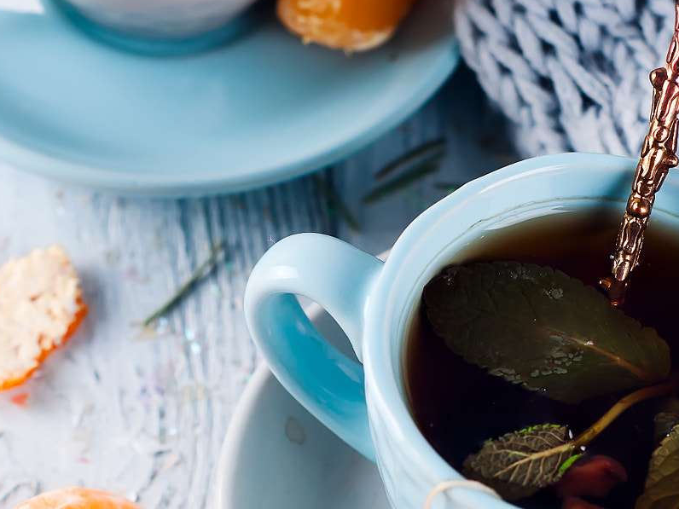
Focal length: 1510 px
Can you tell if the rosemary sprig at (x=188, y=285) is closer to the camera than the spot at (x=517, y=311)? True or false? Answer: false
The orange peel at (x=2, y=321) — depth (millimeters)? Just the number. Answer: 337
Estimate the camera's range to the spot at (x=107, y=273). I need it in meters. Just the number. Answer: 0.351
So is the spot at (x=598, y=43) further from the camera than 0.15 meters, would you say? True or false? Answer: true
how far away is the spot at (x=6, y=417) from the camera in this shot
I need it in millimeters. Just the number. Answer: 333
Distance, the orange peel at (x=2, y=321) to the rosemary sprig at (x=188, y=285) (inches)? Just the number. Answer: 1.7
